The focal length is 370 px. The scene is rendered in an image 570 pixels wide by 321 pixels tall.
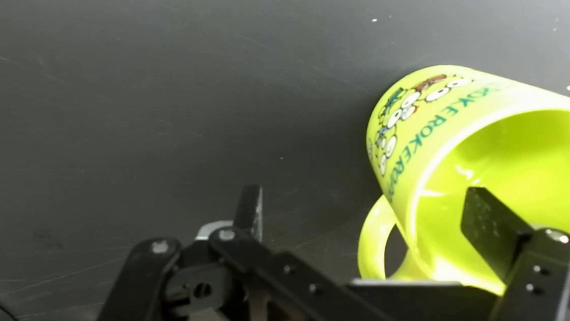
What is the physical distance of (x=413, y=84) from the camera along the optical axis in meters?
0.189

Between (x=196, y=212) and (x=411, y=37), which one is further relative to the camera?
(x=196, y=212)

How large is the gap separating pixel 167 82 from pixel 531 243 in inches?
7.62

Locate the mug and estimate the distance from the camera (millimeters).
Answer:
(435, 125), 140 millimeters

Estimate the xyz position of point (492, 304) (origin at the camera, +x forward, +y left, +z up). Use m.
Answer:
(0.088, -0.049, -0.034)

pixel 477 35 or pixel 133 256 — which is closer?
pixel 133 256

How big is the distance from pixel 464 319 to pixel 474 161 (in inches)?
5.67

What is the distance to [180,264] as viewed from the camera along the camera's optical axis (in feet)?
0.356

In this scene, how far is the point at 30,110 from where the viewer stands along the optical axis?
23.0 cm

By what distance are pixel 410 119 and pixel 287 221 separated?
0.401 ft

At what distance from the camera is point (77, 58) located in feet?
0.713

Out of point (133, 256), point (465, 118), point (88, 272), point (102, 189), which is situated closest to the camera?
point (133, 256)

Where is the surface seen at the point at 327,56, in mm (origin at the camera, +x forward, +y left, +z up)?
(212, -24, 59)

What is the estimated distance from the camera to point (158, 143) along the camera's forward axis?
236 mm

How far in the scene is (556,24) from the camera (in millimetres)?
202

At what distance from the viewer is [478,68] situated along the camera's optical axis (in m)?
0.212

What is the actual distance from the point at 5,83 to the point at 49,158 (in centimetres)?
4.9

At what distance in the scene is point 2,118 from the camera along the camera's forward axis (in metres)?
0.233
